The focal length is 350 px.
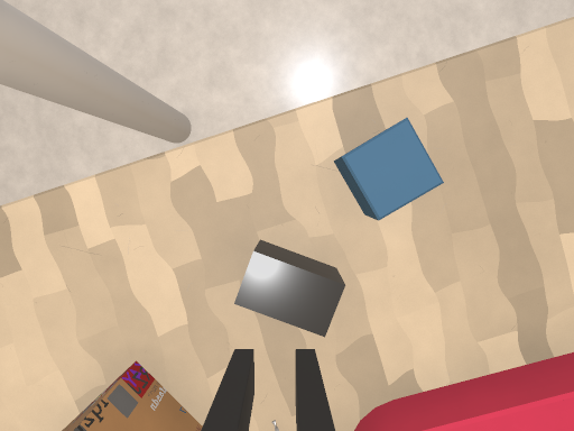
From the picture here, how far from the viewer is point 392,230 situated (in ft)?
0.832

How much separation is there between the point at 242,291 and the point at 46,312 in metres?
0.163

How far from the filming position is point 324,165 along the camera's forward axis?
250 mm

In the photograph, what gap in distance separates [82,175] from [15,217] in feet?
2.965

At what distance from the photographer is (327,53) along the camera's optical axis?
3.307ft

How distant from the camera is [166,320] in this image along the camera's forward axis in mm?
263

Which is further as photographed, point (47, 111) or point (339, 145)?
point (47, 111)

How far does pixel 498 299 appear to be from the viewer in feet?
0.842

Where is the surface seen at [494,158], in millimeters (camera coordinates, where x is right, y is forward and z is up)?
(147, 248, 40)

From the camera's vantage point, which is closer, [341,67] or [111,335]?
[111,335]

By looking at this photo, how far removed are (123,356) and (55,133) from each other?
1.021m

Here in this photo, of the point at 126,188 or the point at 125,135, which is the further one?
the point at 125,135

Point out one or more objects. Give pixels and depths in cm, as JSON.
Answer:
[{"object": "block", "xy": [290, 287], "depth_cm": 21.4}]

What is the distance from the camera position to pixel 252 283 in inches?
8.42

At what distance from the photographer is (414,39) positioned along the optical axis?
3.283ft

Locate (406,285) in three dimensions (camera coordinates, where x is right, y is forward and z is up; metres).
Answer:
(0.087, 0.257, -0.051)

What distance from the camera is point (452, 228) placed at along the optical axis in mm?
253

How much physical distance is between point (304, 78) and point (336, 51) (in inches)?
4.68
